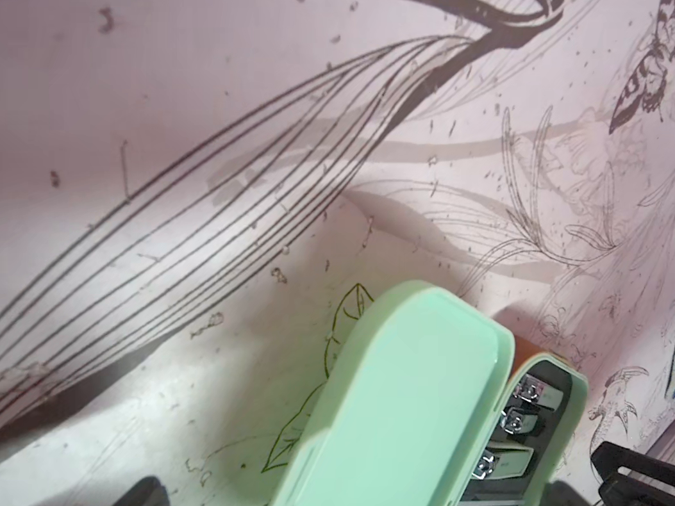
camera range gap the surface at (536, 182) over the lid seen at (380, 457) (cm):
4.6
camera-to-surface at (408, 129) distance (cm):
13.7
the surface at (0, 349) range from camera (cm):
9.2
